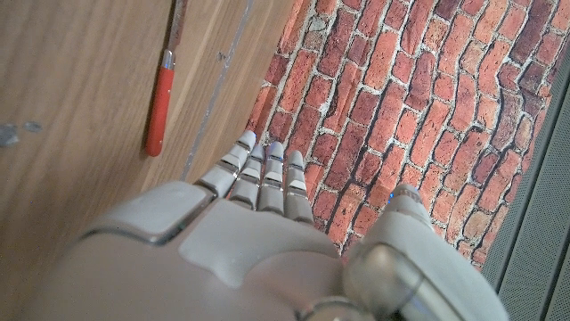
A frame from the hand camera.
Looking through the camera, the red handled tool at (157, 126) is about 20.1 cm away.
